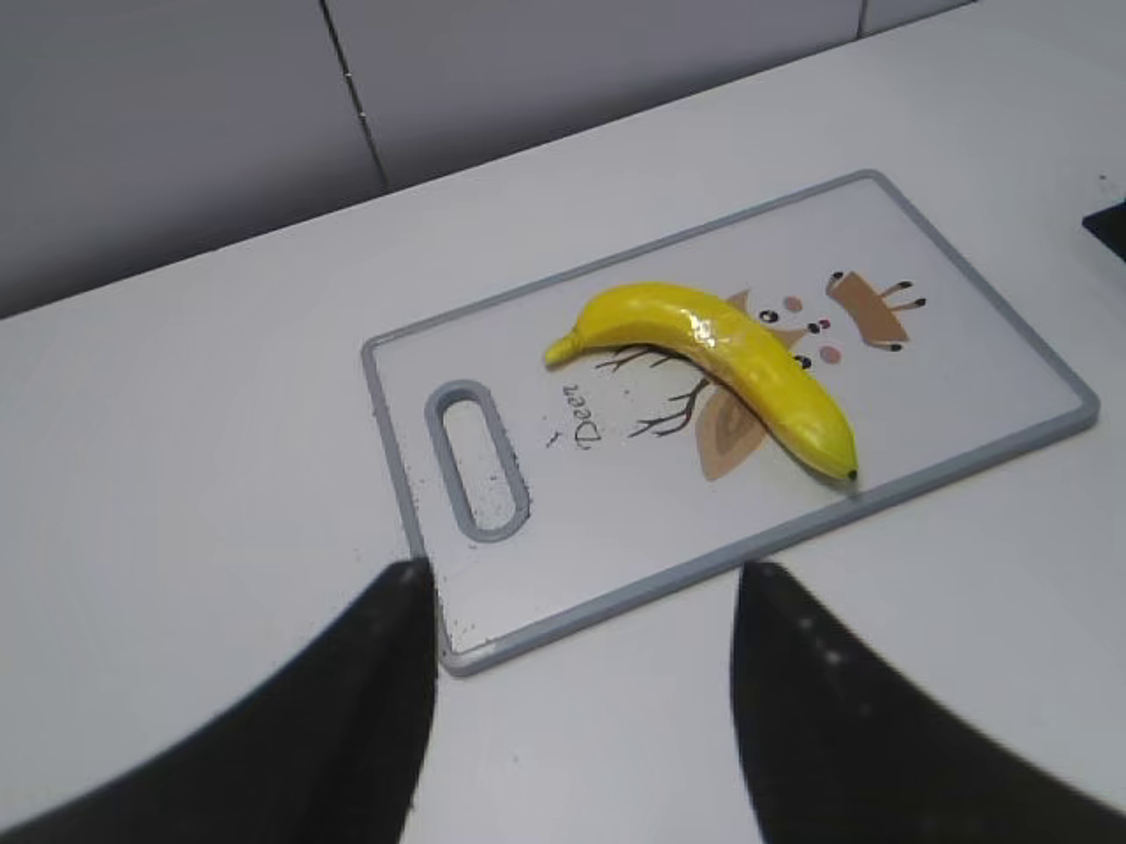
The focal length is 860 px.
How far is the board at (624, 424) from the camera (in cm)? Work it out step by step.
Real size ≈ 35.6 cm
Opposite edges: (402, 513), (984, 281)
Size in the image = √((984 − 402)² + (513 − 281)²) = 627 px
Depth = focal length × real size ÷ size in the image = 860 × 35.6 ÷ 627 = 48.8 cm
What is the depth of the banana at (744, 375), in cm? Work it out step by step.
Real size ≈ 15.9 cm
Opposite edges: (583, 311), (843, 414)
Size in the image = √((843 − 583)² + (414 − 311)²) = 280 px
Depth = focal length × real size ÷ size in the image = 860 × 15.9 ÷ 280 = 48.8 cm
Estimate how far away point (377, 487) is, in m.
0.488
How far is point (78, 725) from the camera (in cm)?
43.1
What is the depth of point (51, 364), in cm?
59.2
